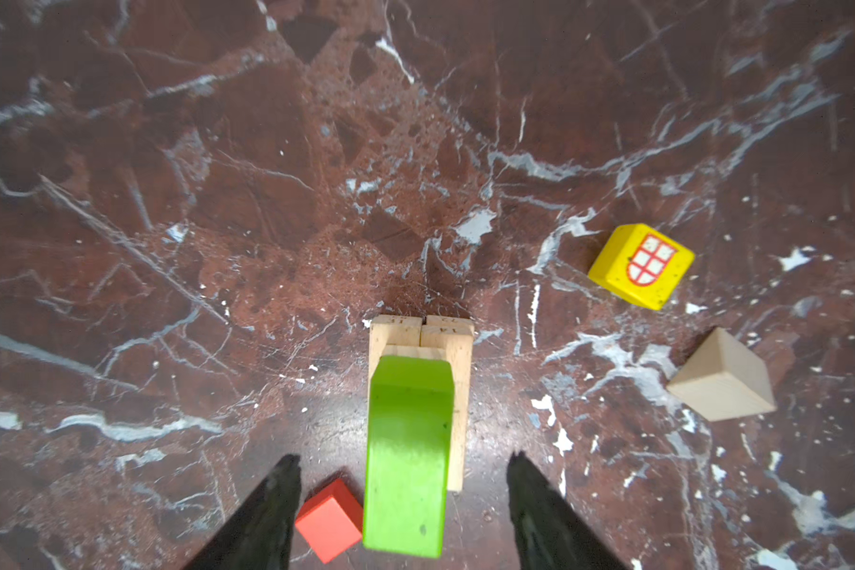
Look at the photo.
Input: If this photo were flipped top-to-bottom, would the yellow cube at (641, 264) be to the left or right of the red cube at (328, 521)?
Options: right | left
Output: right
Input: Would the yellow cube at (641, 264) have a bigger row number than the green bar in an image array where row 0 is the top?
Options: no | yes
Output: no
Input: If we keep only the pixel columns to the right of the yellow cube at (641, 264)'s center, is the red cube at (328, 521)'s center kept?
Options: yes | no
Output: no
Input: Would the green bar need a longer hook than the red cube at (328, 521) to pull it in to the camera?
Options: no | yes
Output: no
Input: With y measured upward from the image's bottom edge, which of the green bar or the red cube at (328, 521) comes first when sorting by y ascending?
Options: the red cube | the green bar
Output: the red cube
